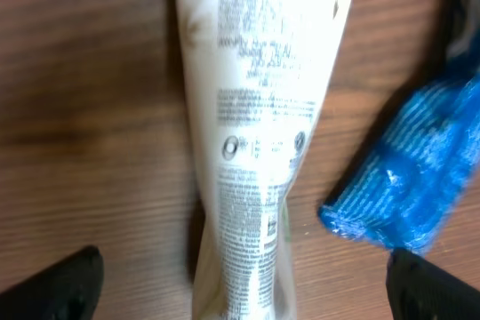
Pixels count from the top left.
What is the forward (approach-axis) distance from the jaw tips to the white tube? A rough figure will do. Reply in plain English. Approximately 2 cm.
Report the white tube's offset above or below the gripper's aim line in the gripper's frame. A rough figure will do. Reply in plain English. The white tube is 7 cm up.
